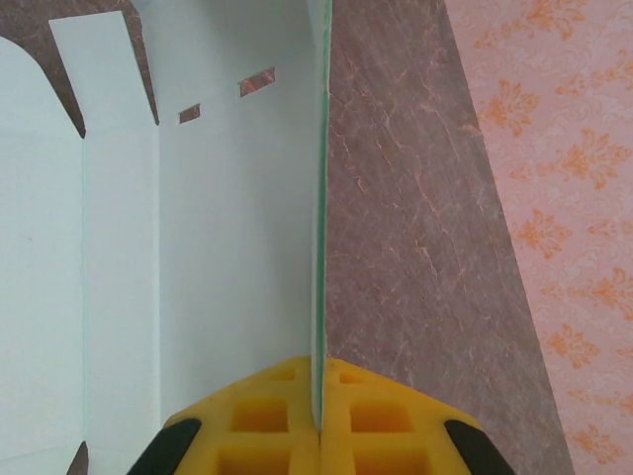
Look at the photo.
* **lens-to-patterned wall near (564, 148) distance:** 38 cm
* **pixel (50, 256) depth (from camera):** 18 cm
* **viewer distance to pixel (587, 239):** 40 cm
